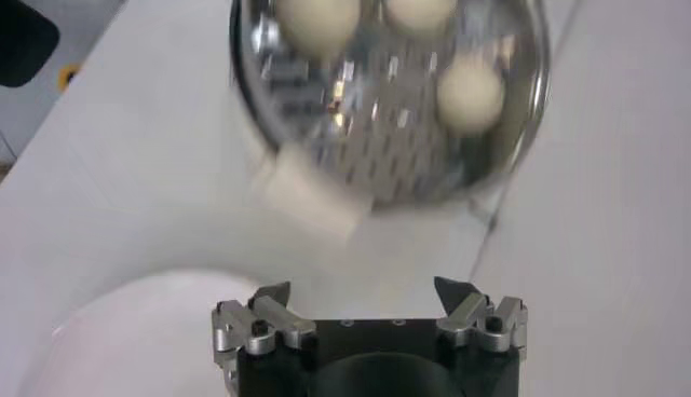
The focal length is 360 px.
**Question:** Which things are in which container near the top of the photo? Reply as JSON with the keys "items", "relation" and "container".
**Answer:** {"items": "pale round objects", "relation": "in", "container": "shiny metal container with slots"}

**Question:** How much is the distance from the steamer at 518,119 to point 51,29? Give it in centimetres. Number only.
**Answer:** 96.4

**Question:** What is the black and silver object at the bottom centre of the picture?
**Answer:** It is a gripper with two jaws.

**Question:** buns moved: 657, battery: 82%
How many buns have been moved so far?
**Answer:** So far, 657 buns have been moved.

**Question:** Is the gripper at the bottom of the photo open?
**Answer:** Yes, it's open.

